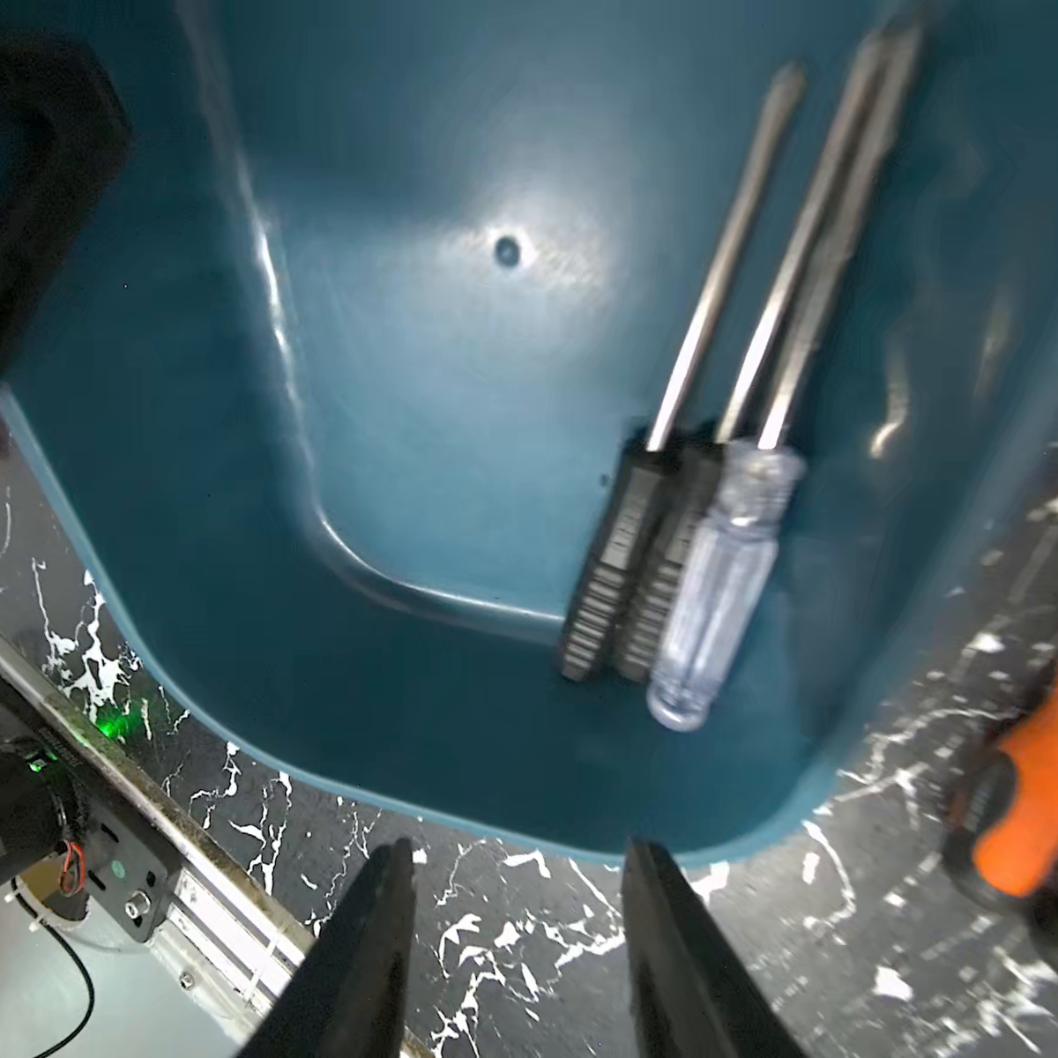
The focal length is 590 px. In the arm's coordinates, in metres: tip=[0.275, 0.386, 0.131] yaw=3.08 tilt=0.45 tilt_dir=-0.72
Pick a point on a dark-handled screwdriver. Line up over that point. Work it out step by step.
Dark-handled screwdriver: pixel (701, 453)
Spot straight below the gripper: (635, 662)
Gap right in the image ≈ 0.016 m
Gap up in the image ≈ 0.059 m
Image right, in the arm's axes = (cos(yaw), sin(yaw)) = (cos(3.08), sin(3.08)) = (-0.998, 0.062)
Image up, in the arm's axes = (-sin(yaw), cos(yaw)) = (-0.062, -0.998)
Move = gap right × image right + gap up × image up = 0.016 × (-0.998, 0.062) + 0.059 × (-0.062, -0.998) = (-0.020, -0.058) m
New position = tip + move = (0.275, 0.386) + (-0.020, -0.058) = (0.255, 0.328) m
Length of the move = √((-0.020)² + (-0.058)²) = 0.061 m
Already lined up (within 0.02 m)? 0.061 ≥ 0.02, so no
